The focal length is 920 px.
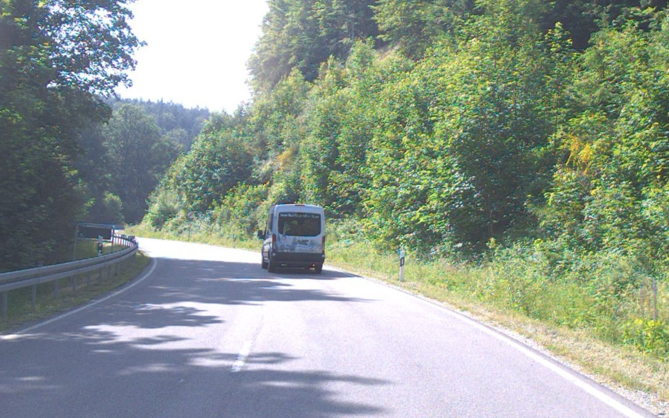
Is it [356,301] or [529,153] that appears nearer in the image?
[356,301]

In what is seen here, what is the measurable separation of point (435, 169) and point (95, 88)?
2023 centimetres

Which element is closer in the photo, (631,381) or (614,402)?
(614,402)

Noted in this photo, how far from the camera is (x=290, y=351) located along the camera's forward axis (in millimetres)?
11968

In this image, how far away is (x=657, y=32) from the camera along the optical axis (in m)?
38.0

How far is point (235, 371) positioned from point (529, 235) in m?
20.0

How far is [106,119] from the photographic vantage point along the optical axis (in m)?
47.9

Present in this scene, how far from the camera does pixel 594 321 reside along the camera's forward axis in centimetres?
1842

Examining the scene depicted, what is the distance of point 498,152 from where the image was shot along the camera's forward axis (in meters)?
33.0

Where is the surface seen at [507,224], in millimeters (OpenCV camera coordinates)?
(6406, 546, 33638)

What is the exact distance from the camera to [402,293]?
76.9 ft

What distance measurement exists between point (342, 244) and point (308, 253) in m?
20.1

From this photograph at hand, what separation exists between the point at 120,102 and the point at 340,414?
43443 mm

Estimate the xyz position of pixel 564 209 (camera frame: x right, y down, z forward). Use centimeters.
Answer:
(638, 2, 2520)

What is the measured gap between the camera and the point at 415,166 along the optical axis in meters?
38.9

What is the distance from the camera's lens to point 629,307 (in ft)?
51.7

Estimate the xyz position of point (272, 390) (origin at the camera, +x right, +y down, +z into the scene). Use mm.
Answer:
(-609, 1700, 9031)

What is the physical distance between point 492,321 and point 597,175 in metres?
13.1

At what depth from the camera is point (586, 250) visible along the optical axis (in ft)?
74.2

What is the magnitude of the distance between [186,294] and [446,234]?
54.5ft

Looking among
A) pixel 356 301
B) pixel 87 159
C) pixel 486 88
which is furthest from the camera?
pixel 87 159

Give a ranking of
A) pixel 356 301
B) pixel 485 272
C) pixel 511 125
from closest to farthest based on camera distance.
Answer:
pixel 356 301, pixel 485 272, pixel 511 125

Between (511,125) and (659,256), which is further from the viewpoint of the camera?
(511,125)
